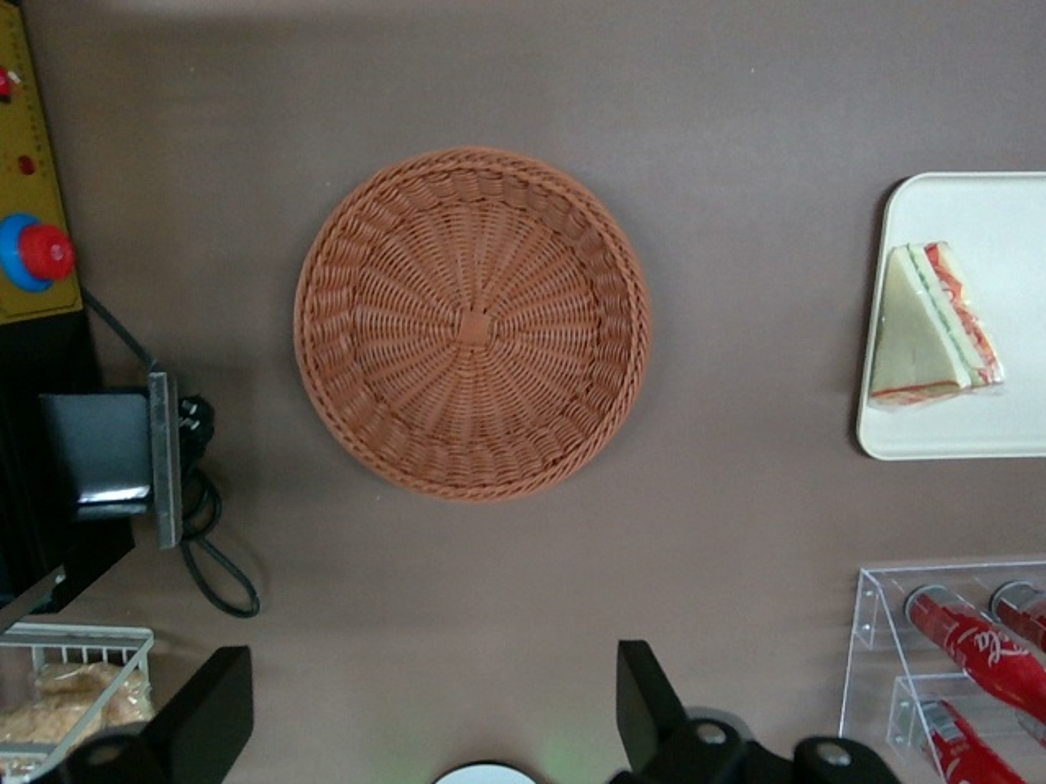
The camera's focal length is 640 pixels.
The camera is 57.8 cm above the table.
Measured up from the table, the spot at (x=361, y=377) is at 1.6 cm.
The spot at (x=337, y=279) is 2.8 cm above the table.
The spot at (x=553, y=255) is 1.5 cm above the table.
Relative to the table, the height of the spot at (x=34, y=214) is 4.2 cm.
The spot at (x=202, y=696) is 47.6 cm above the table.
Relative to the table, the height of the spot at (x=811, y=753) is 49.6 cm.
